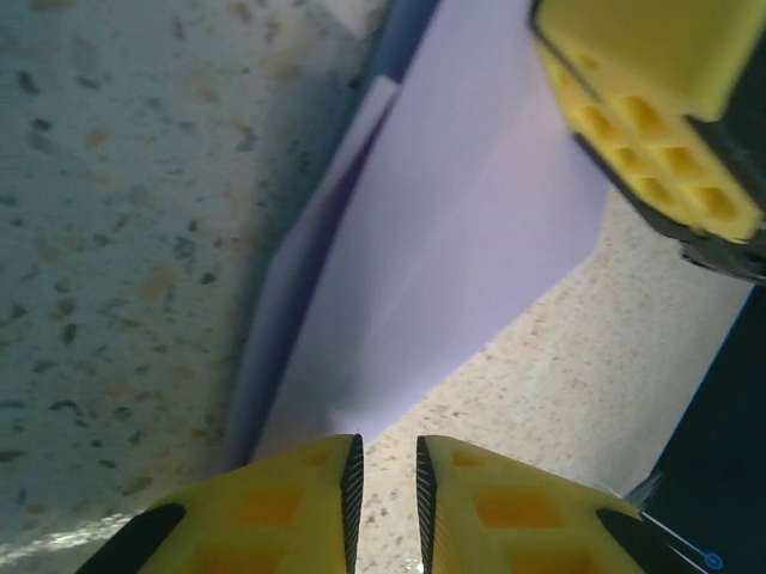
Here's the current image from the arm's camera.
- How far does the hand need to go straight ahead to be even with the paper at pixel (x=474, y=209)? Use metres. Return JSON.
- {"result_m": 0.039}
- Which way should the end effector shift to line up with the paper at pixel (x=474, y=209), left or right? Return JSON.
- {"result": "right"}
